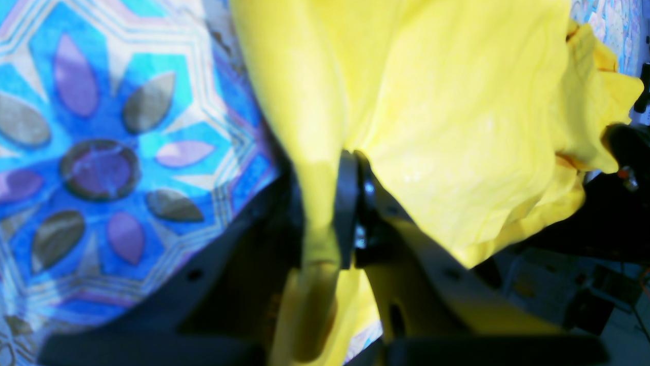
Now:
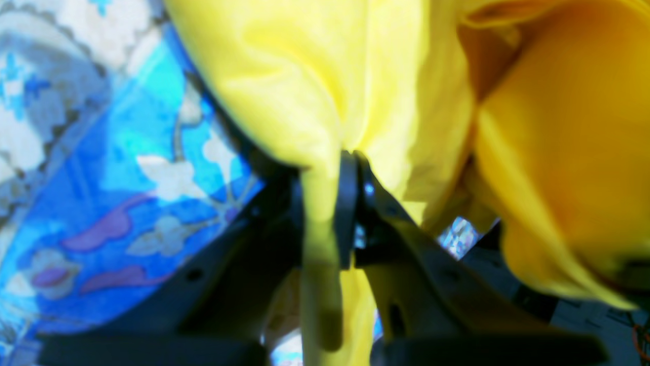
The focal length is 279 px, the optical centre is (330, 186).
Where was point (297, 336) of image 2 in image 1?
hidden
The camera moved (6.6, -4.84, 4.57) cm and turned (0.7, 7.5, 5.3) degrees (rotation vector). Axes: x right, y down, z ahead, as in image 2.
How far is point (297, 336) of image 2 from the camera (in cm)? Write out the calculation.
Match in image 1: hidden, so can't triangulate
Estimated depth ≈ 15.3 cm
